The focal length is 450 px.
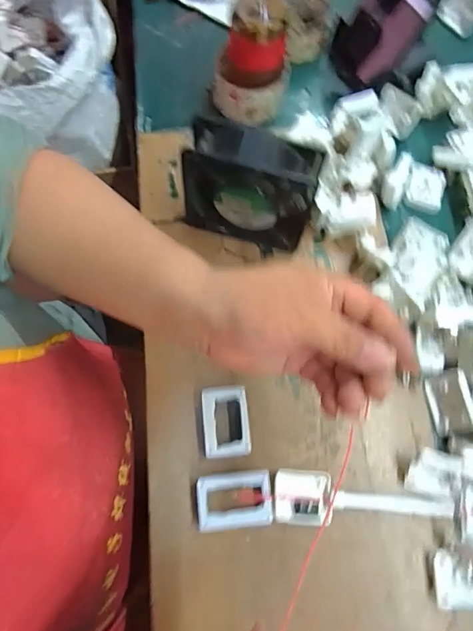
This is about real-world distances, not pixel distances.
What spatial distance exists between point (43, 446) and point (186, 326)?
0.122m

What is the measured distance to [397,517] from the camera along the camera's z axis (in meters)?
0.387

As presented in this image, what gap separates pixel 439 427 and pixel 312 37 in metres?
0.462

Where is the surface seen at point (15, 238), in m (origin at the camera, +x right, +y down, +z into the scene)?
(-0.176, -0.061, 0.358)

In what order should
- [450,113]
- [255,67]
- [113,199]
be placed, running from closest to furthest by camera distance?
[113,199] < [255,67] < [450,113]

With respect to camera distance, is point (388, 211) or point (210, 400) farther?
point (388, 211)

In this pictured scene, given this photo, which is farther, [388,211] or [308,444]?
[388,211]

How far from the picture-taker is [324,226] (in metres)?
0.471

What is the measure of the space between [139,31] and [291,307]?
19.71 inches

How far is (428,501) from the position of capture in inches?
14.98

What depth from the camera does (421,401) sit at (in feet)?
1.375

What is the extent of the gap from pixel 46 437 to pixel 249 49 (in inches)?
15.99

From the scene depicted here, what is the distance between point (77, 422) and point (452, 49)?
66.2 cm

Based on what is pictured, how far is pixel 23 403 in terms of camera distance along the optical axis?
11.36 inches

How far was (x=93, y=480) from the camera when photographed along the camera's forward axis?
343 mm

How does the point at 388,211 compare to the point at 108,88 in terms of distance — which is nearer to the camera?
the point at 388,211

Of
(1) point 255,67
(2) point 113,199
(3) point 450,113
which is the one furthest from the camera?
(3) point 450,113

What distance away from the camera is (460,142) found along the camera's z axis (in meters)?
0.520

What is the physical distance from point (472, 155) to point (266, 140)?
29.8 centimetres

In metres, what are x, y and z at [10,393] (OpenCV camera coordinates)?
(-0.140, 0.048, 0.278)

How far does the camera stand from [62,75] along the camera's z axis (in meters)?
0.475

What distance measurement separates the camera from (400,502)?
37.8 centimetres

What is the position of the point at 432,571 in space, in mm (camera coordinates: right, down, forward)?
(163, 213, 374)
